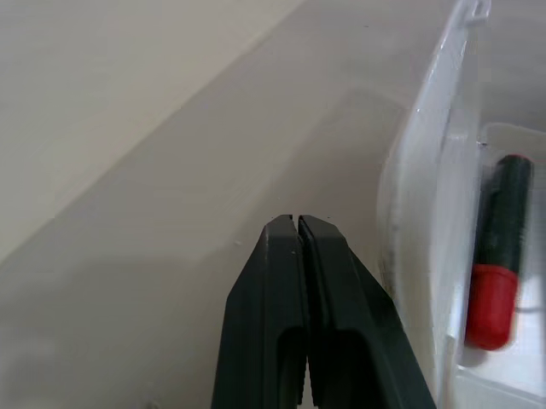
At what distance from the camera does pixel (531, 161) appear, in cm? Depth: 16.2 centimetres.
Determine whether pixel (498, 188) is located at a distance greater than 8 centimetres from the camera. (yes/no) yes
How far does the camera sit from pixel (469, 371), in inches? Pixel (469, 371) sits about 4.7 inches away.
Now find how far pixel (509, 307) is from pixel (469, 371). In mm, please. Close to 27 millimetres.
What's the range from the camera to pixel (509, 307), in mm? Roughly 119 millimetres from the viewpoint.
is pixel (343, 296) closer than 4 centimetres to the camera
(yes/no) no
